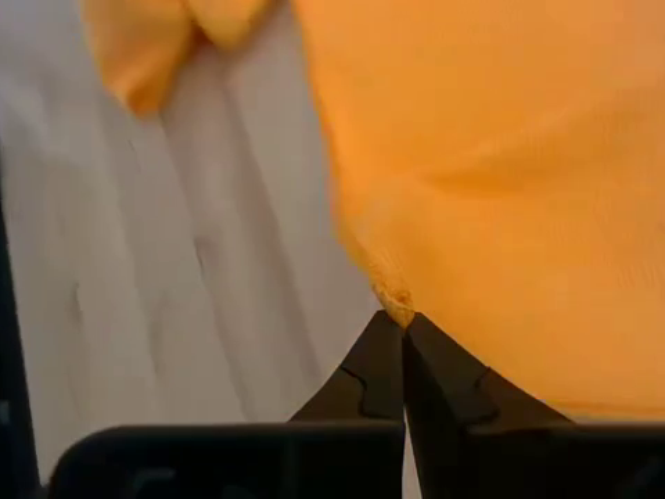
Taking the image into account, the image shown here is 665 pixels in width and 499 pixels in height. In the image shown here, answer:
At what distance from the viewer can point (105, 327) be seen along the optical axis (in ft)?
0.865

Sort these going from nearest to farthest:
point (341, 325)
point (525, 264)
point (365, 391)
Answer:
point (365, 391), point (525, 264), point (341, 325)

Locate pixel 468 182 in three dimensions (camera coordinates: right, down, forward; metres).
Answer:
(0.054, -0.027, 0.174)

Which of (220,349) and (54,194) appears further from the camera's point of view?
(54,194)

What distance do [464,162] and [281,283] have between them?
0.100 m

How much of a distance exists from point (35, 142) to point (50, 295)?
112 millimetres

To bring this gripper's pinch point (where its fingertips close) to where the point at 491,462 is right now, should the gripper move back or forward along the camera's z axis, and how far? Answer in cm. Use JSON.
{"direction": "back", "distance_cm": 5.7}

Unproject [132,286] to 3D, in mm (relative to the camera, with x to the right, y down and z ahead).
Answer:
(-111, 21, 260)

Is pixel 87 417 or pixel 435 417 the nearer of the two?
pixel 435 417

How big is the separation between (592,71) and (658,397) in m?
0.119

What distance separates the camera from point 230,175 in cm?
24.0

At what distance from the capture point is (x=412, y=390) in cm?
8.5

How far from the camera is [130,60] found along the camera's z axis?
0.856ft

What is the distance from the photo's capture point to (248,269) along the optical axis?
0.737 feet

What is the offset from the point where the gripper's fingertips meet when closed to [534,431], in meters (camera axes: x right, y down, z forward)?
(0.000, -0.002, -0.067)

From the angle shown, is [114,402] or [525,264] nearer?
[525,264]

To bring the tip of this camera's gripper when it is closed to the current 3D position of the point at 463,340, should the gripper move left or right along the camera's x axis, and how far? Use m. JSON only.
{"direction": "right", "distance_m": 0.031}

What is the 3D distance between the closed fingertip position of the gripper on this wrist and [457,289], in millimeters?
69

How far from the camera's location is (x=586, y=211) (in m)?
0.158

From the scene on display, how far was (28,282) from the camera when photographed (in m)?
0.302

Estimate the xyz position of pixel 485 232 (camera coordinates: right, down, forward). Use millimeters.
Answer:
(60, -7, 170)

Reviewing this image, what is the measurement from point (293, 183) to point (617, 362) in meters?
0.156

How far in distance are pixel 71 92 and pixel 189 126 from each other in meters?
0.115

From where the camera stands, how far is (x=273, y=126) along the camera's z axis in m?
0.232

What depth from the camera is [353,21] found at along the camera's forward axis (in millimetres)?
210

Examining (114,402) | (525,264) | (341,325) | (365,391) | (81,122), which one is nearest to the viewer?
(365,391)

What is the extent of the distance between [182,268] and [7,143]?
7.84 inches
